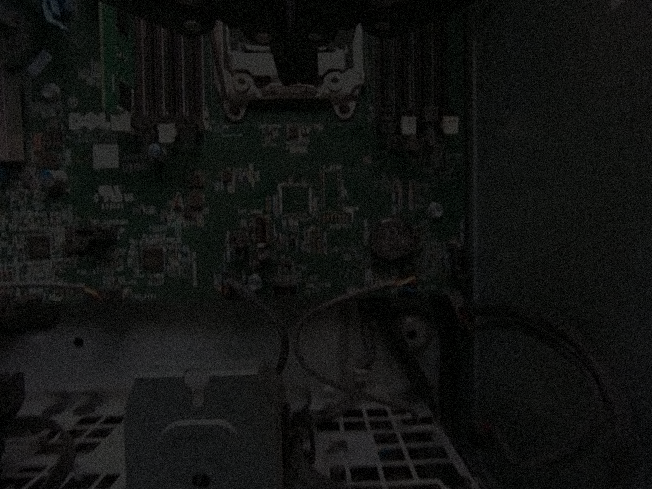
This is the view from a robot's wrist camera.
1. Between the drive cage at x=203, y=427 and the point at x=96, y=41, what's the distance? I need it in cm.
around 19.3 centimetres
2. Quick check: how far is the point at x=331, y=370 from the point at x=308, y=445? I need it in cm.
around 7.6 centimetres
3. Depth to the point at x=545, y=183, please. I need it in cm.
around 14.3 centimetres
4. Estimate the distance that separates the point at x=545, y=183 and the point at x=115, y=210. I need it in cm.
around 19.7 centimetres
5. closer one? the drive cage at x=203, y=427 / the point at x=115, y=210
the drive cage at x=203, y=427
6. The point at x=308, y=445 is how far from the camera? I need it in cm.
around 15.3 centimetres
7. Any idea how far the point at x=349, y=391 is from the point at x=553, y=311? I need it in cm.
around 9.9 centimetres
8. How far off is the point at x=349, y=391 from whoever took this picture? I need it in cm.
around 19.4 centimetres
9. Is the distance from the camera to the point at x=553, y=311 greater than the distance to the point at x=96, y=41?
no
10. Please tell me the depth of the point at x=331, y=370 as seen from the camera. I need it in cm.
around 22.7 centimetres
